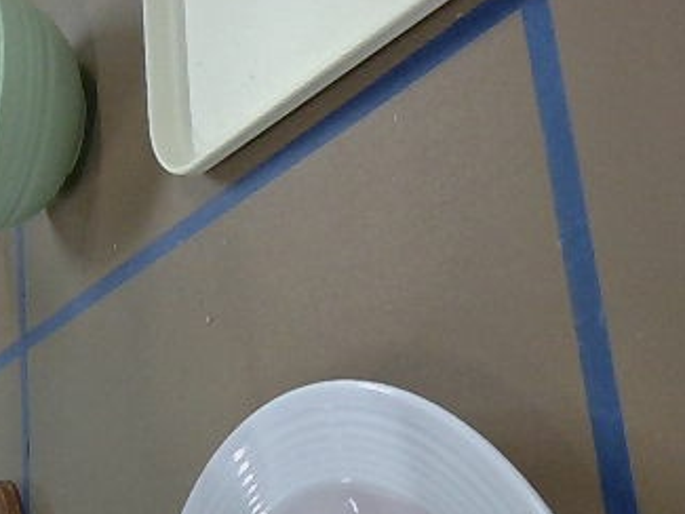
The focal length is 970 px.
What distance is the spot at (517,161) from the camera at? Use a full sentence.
From the lens, the spot at (517,161) is about 10.1 inches away.
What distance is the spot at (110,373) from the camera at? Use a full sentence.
From the lens, the spot at (110,373) is about 17.0 inches away.
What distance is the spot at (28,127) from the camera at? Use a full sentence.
From the lens, the spot at (28,127) is about 17.2 inches away.
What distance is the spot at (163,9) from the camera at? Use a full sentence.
From the lens, the spot at (163,9) is about 16.5 inches away.
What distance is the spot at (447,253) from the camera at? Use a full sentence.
From the lens, the spot at (447,253) is about 10.8 inches away.
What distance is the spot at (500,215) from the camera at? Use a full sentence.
From the lens, the spot at (500,215) is about 10.2 inches away.
